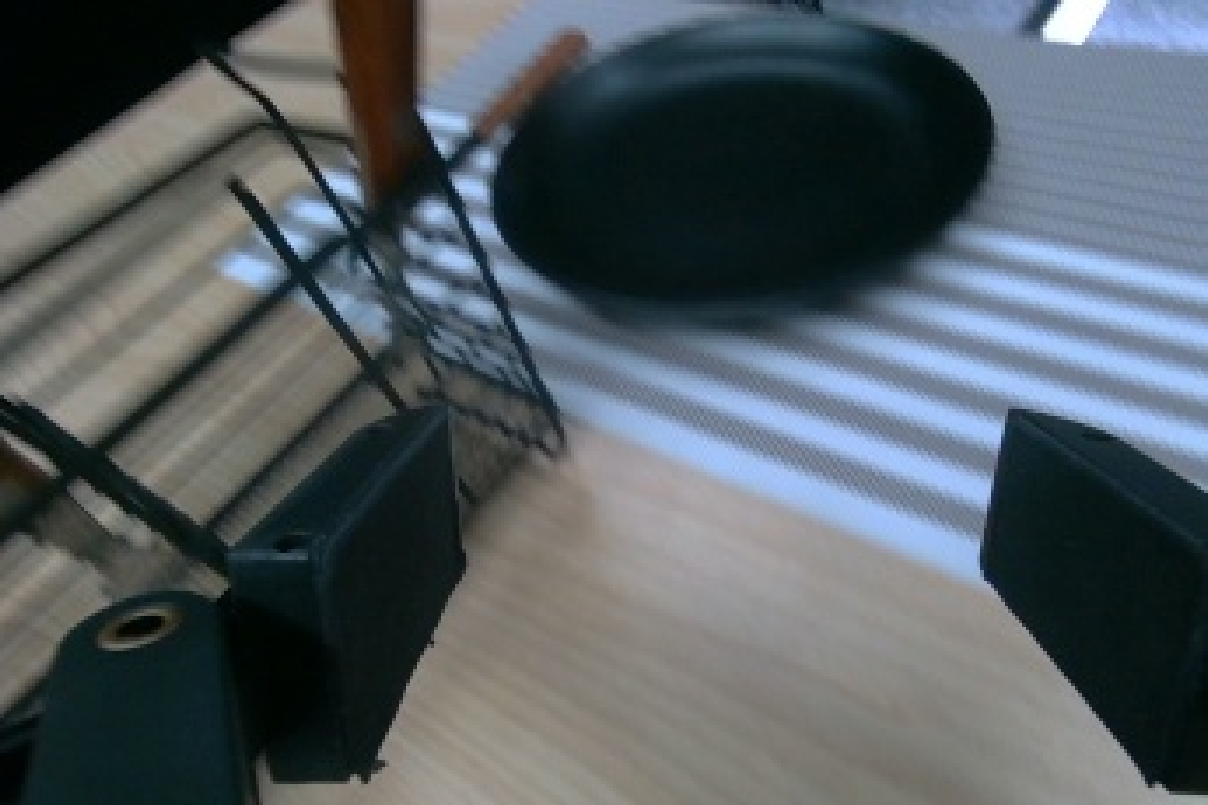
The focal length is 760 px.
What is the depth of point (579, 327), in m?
0.314
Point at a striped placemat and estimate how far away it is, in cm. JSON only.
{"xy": [1129, 295], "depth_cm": 27.4}
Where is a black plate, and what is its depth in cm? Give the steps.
Location: (754, 155)
Edges: (496, 197), (994, 138)
Size in pixels = sqrt((994 - 496)**2 + (197 - 138)**2) = 501 px
Real size ~ 20.7 cm
Distance = focal length * real size / size in pixels = 760 * 20.7 / 501 = 31.4 cm
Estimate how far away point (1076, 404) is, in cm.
25.2
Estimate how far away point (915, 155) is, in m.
0.324
